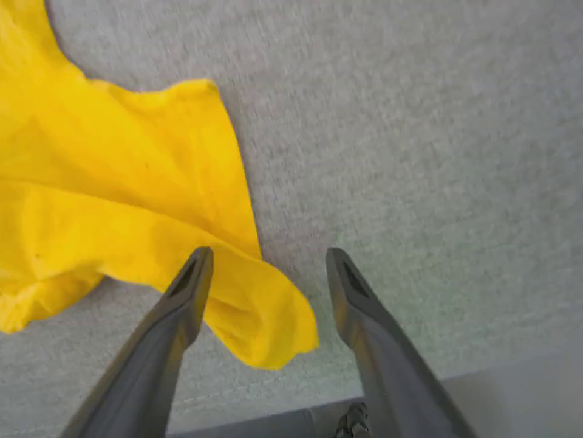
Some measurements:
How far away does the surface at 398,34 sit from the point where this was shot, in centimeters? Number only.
12.1
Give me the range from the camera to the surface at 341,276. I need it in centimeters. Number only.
9.2
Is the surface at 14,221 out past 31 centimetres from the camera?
no
